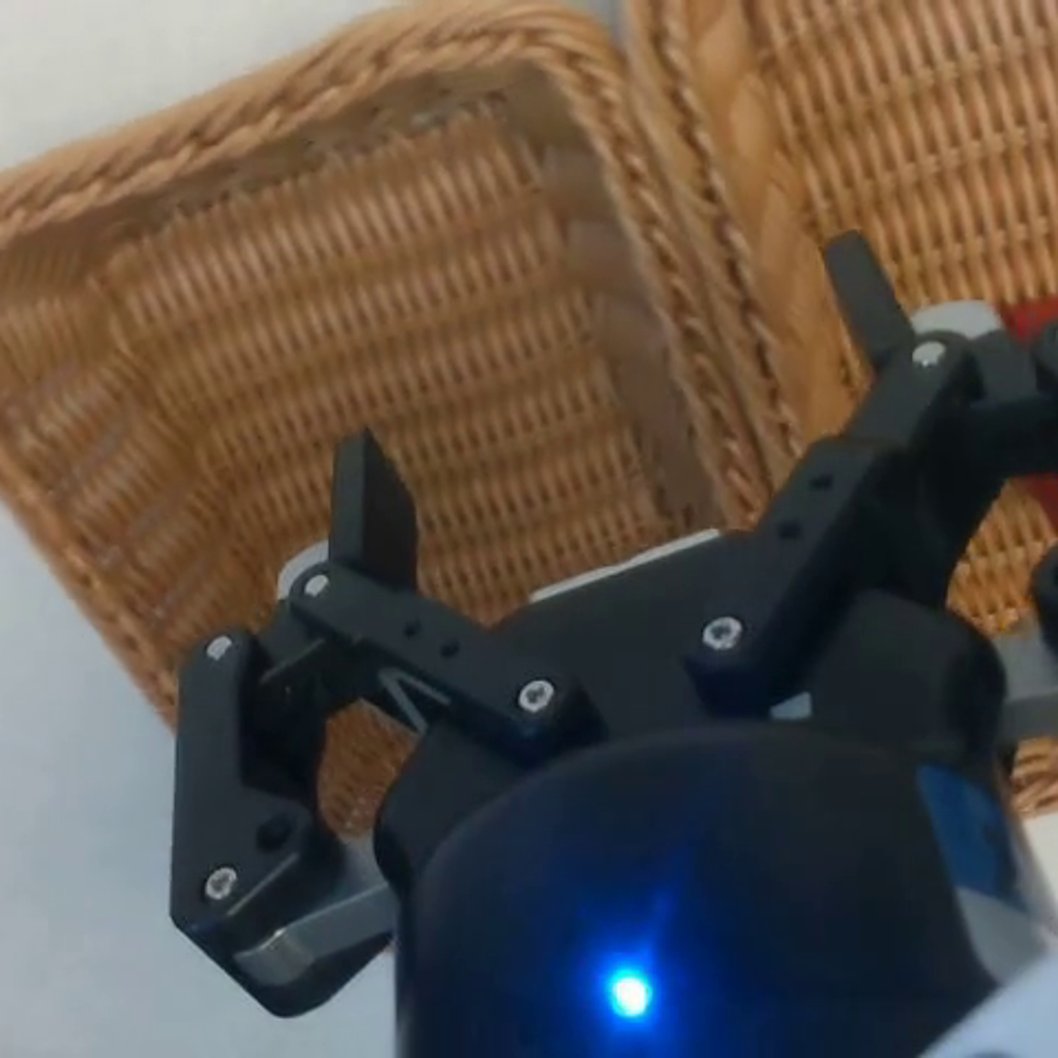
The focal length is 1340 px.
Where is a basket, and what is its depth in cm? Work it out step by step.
Location: (408, 232)
Endpoints: (2, 498), (670, 216)
Span in pixels = √((670 - 2)² + (498 - 216)²) = 725 px
True span ≈ 19.4 cm
Distance = focal length × true span / span in pixels = 1340 × 19.4 / 725 = 35.9 cm
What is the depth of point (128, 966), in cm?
59.8
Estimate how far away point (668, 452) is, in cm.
39.5
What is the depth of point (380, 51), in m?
0.297
